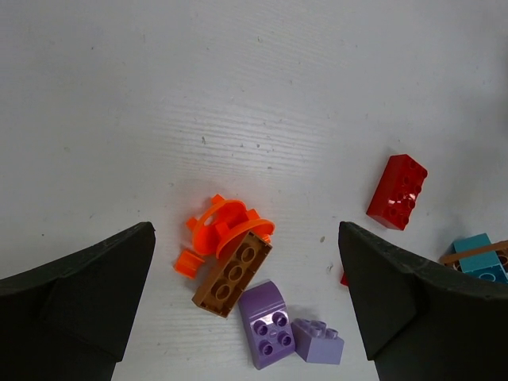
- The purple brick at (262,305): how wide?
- 0.033 meters
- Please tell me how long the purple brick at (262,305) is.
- 0.058 meters
